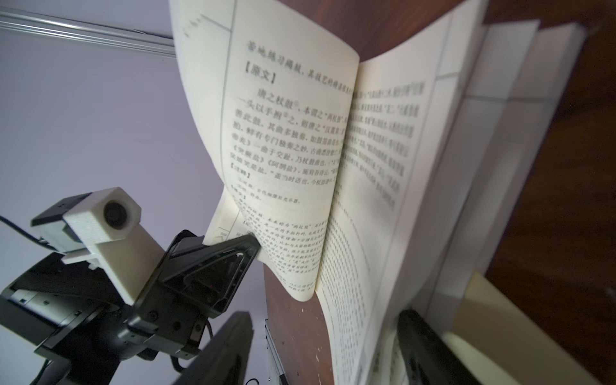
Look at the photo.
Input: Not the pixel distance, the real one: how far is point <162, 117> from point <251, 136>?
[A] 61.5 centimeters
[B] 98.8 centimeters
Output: [A] 61.5 centimeters
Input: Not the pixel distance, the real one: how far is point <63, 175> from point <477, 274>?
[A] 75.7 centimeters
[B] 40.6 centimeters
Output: [A] 75.7 centimeters
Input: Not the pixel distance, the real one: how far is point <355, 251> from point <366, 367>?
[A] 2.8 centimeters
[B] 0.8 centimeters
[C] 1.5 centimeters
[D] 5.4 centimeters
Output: [D] 5.4 centimeters
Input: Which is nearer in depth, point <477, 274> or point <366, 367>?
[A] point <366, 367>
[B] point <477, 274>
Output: [B] point <477, 274>
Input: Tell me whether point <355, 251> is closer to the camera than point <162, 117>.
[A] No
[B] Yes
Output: [B] Yes
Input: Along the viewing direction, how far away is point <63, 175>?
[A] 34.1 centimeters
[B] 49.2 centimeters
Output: [B] 49.2 centimeters
